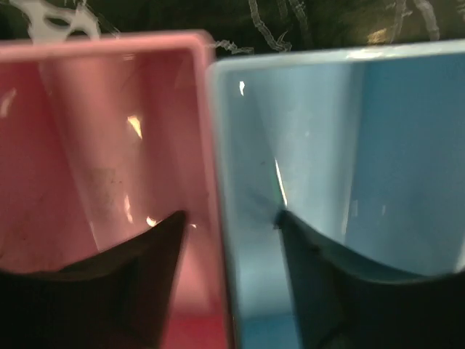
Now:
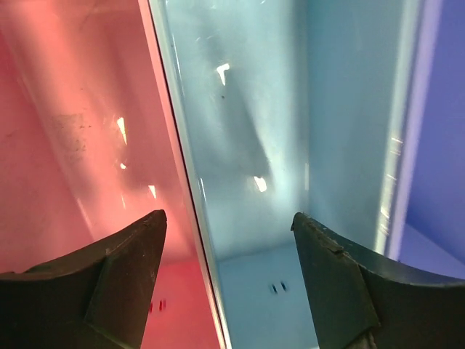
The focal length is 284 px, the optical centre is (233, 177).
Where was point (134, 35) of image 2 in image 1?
[177, 97]
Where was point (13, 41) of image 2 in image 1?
[56, 97]
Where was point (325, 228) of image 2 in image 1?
on the gripper
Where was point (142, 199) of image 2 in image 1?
hidden
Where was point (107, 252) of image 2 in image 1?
on the gripper
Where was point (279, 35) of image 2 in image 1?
[329, 105]
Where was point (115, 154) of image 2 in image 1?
[143, 209]
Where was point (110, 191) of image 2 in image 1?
hidden
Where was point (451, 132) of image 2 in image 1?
out of view
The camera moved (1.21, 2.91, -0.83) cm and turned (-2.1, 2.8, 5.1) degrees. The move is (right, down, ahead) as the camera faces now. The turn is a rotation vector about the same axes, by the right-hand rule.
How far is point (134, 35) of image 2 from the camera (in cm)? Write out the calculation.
Match in image 1: (177, 97)
Lens distortion: small
With the camera's turn undone = (177, 97) rotated by (2.1, -2.8, -5.1) degrees = (154, 91)
Parallax in y = 91 − 35 = 56 px
Pixels from centre = 91 − 177 = -86 px
Depth = (focal length × move down − pixels from centre × move ahead) ÷ parallax = (284 × 2.91 − (-86) × (-0.83)) ÷ 56 = (826.44 − 71.38) ÷ 56 = 755.06 ÷ 56 = 13.5 cm
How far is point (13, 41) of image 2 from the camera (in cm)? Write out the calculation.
Match in image 1: (56, 97)
Lens distortion: small
With the camera's turn undone = (56, 97) rotated by (2.1, -2.8, -5.1) degrees = (27, 100)
Parallax in y = 100 − 41 = 59 px
Pixels from centre = 100 − 177 = -77 px
Depth = (focal length × move down − pixels from centre × move ahead) ÷ parallax = (284 × 2.91 − (-77) × (-0.83)) ÷ 59 = (826.44 − 63.91) ÷ 59 = 762.53 ÷ 59 = 12.9 cm
